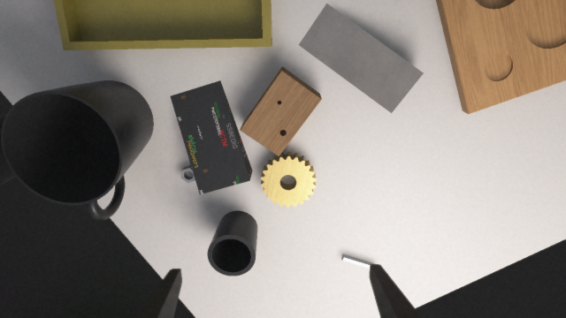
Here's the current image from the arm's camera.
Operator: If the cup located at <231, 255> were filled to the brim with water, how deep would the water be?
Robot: 2.1 inches
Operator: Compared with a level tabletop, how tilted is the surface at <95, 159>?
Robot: 85 degrees
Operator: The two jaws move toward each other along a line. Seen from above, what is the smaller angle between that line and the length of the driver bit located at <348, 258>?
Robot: 19 degrees
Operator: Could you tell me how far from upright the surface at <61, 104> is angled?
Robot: 5 degrees
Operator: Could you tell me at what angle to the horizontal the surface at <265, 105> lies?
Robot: 1 degree
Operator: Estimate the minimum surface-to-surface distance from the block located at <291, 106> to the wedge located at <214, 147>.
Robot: 0.3 inches
